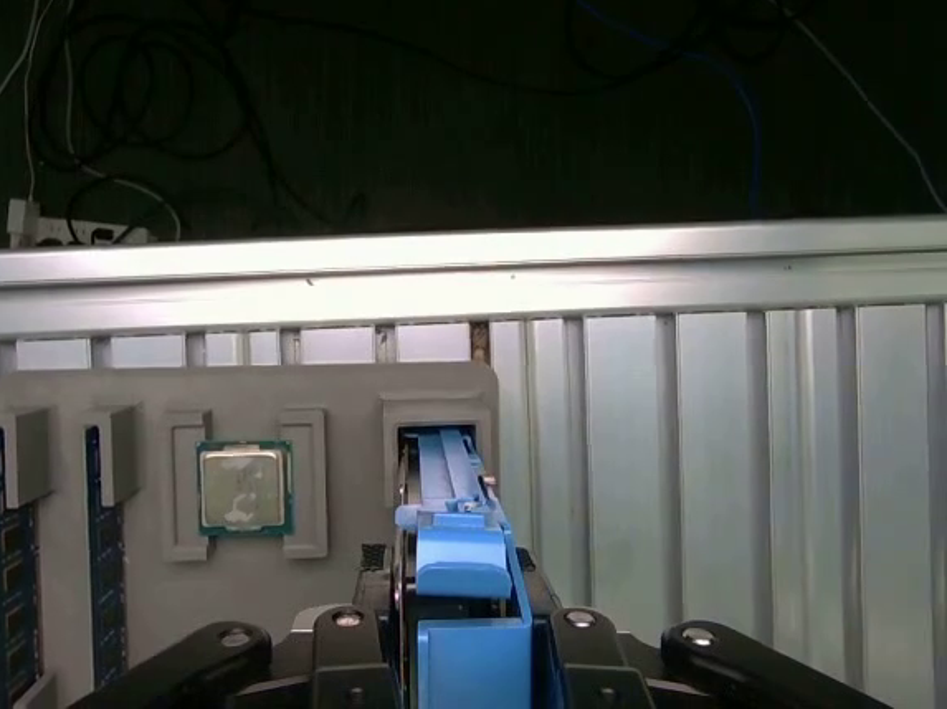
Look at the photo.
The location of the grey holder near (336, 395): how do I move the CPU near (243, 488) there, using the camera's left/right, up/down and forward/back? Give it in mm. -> Right by 35 millimeters; up by 35 millimeters; forward by 13 millimeters
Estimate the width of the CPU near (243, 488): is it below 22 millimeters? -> Nope
